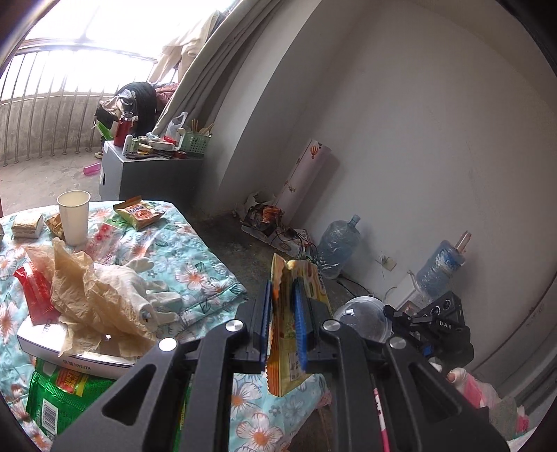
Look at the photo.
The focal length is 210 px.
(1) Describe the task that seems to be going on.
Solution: A robot seems to be picking up and clearing items from a cluttered table.
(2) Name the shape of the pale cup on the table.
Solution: Roughly cylindrical
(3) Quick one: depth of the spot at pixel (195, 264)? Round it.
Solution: 0.4 m.
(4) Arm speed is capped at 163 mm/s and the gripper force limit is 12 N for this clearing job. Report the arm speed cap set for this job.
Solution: 163 mm/s
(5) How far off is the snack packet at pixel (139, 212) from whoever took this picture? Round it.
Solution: 0.4 m.
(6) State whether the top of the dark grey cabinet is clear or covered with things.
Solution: The top of the cabinet is covered with things.
